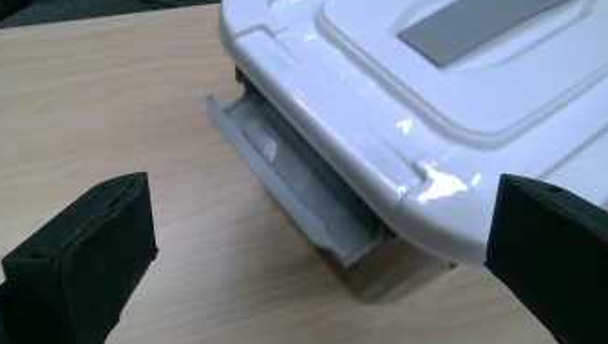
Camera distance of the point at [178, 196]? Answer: Approx. 26.3 cm
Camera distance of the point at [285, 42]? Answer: Approx. 17.5 cm
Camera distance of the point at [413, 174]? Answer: Approx. 14.1 cm
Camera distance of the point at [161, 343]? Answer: Approx. 21.0 cm
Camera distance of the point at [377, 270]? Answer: Approx. 24.8 cm
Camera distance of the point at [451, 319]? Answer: Approx. 23.7 cm
